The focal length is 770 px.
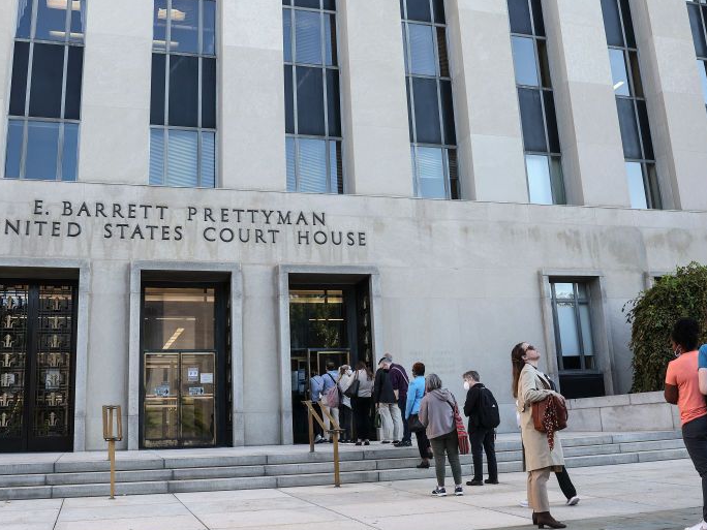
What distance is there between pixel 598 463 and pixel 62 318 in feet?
38.2

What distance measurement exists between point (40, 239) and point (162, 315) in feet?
10.7

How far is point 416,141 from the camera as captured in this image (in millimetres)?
20432

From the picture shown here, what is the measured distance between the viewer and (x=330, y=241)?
18.5 meters

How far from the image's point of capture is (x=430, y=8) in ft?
70.8

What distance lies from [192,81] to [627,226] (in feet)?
40.1

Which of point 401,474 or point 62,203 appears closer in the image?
point 401,474

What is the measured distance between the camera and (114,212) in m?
17.2

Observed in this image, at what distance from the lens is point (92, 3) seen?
1840 centimetres

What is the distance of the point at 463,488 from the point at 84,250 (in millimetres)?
9972

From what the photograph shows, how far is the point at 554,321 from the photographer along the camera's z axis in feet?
66.8

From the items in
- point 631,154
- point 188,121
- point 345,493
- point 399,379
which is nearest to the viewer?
point 345,493

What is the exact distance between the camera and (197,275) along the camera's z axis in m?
17.8

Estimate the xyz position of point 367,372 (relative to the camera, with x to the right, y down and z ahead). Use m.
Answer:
(0.29, 2.30, 16.66)

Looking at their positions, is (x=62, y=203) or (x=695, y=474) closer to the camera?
(x=695, y=474)

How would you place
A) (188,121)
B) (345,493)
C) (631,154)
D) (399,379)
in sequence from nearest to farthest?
(345,493) < (399,379) < (188,121) < (631,154)

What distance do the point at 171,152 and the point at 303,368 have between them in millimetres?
6099

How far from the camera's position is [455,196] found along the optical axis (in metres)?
20.6

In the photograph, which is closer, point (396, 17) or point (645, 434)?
point (645, 434)

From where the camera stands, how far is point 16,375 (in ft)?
54.9

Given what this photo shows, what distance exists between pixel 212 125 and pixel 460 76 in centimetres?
689

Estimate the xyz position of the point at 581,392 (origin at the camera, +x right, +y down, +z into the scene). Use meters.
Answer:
(5.83, 3.25, 20.17)

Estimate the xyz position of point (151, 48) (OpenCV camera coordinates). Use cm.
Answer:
(-499, -535, 1864)
